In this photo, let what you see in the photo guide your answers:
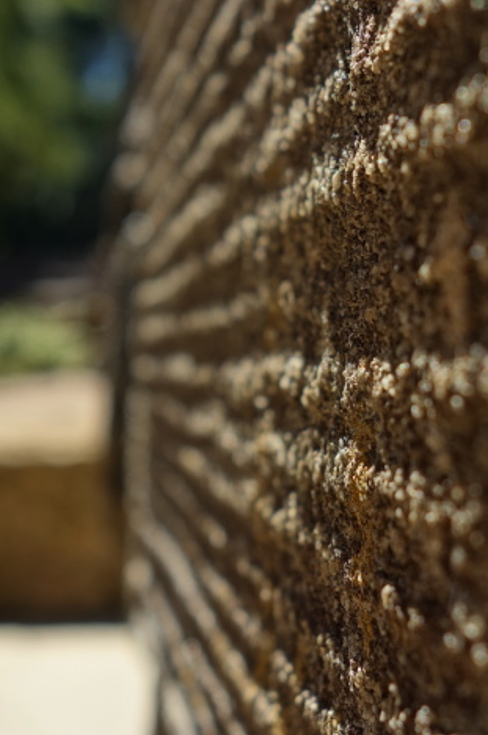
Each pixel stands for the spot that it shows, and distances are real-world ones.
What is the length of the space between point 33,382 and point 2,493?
2739 mm

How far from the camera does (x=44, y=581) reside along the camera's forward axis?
5354 millimetres

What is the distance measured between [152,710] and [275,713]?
1723 mm

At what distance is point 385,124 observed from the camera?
2.72 ft

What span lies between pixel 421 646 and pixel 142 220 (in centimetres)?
327

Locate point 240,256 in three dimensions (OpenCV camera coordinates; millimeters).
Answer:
(-5, -163, 1573)

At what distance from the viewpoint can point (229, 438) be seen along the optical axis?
1.67 m

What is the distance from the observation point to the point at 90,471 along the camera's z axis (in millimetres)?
5169

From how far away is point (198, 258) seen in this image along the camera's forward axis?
7.04ft

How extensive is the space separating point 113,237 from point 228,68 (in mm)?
4644

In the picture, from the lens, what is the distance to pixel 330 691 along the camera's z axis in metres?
1.06

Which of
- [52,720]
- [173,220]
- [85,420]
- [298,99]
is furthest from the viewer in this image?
[85,420]

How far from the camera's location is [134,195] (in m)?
4.84

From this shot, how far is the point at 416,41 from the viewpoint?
2.45ft

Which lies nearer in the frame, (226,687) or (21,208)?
(226,687)

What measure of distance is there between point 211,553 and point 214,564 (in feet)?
0.12

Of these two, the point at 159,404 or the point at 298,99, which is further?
the point at 159,404

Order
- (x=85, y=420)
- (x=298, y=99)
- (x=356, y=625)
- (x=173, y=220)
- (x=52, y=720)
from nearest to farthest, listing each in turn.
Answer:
(x=356, y=625), (x=298, y=99), (x=173, y=220), (x=52, y=720), (x=85, y=420)

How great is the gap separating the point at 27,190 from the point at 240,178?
2066 centimetres

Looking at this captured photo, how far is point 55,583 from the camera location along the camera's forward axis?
210 inches

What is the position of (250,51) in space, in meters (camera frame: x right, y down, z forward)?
(0.01, -0.46, 1.52)

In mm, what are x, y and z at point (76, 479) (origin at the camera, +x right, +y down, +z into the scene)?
(-791, 523, 5216)

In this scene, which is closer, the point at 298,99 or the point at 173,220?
the point at 298,99
